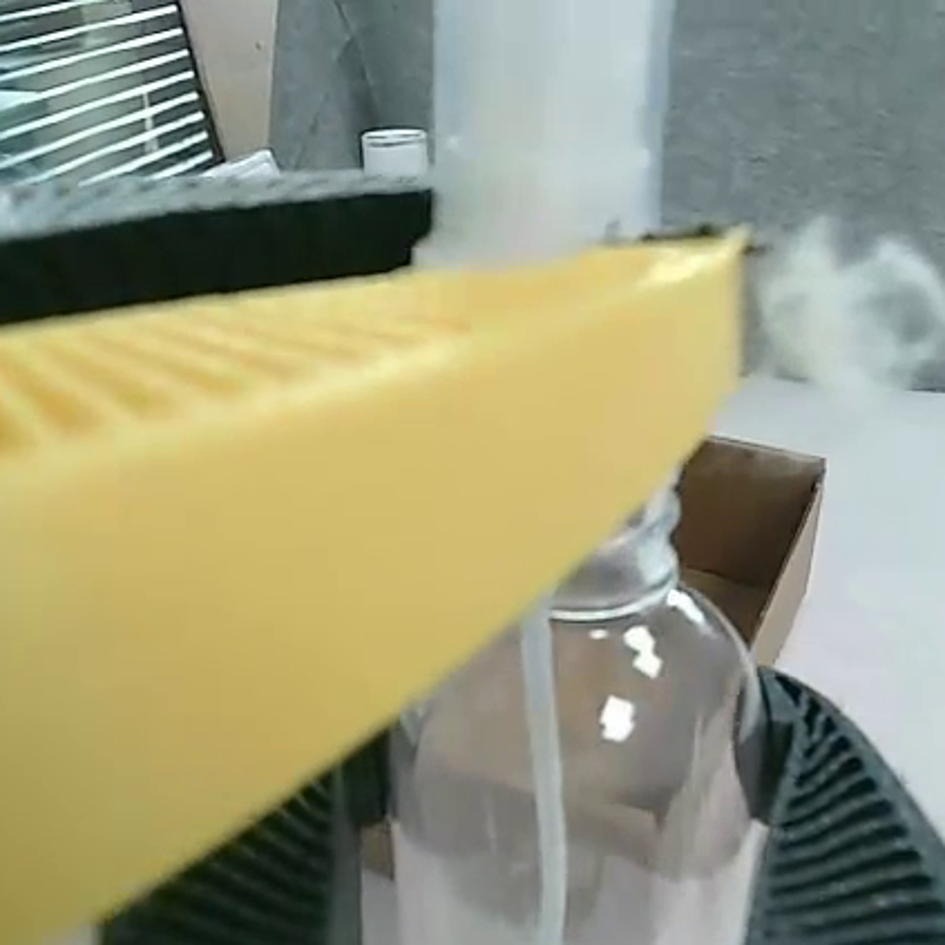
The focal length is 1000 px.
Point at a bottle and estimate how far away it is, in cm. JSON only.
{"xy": [655, 678], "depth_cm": 11.0}
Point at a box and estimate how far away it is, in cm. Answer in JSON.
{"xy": [745, 539], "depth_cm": 33.8}
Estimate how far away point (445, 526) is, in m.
0.061
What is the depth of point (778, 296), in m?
0.456
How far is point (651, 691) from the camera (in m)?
0.110
